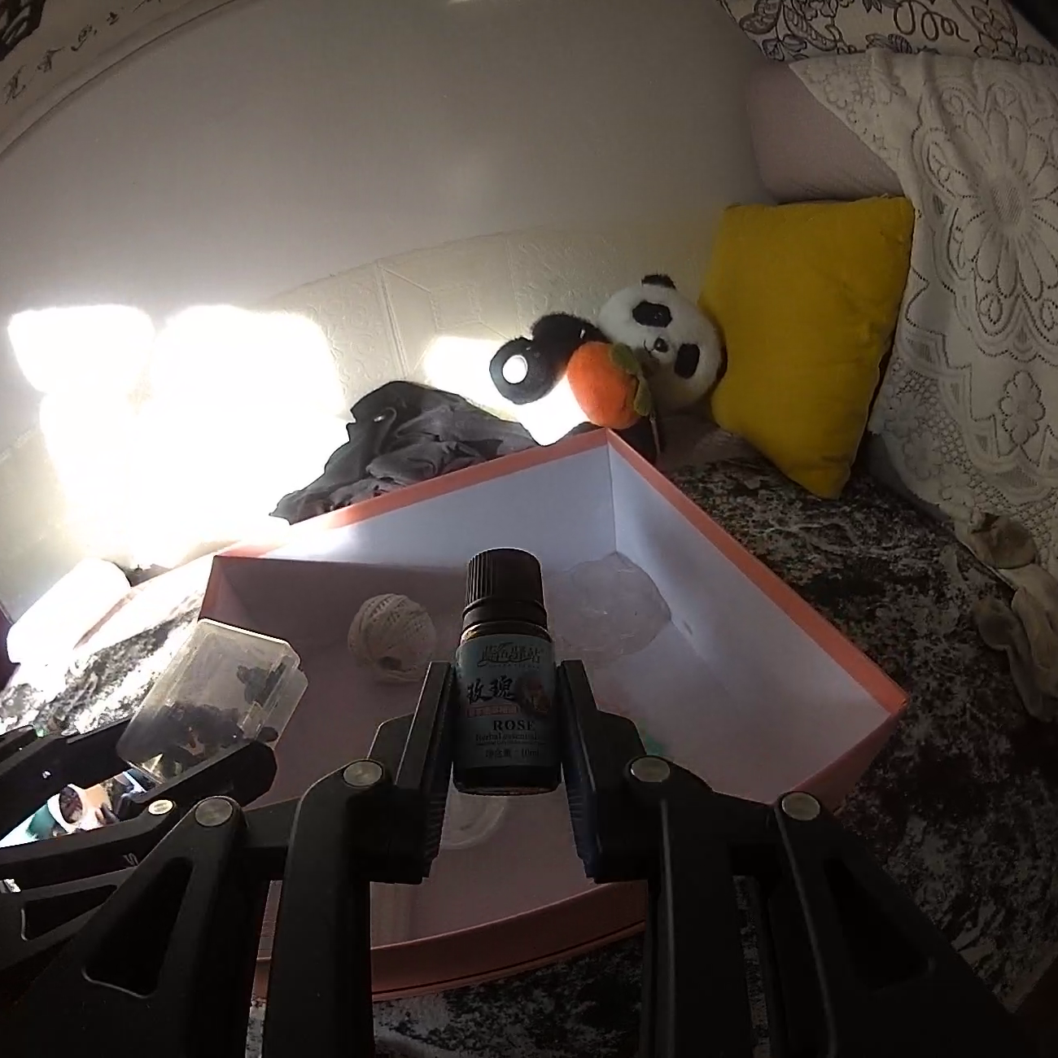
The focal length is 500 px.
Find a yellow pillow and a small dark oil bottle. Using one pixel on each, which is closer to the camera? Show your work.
Yellow pillow: at (803, 284), depth ≈ 42.3 cm
Small dark oil bottle: at (505, 729), depth ≈ 10.5 cm
Comparison: 10.5 < 42.3
Closer: small dark oil bottle
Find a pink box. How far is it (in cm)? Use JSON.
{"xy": [749, 688], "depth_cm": 26.9}
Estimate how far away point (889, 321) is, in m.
0.36
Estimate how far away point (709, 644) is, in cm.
31.2
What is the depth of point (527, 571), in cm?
13.5
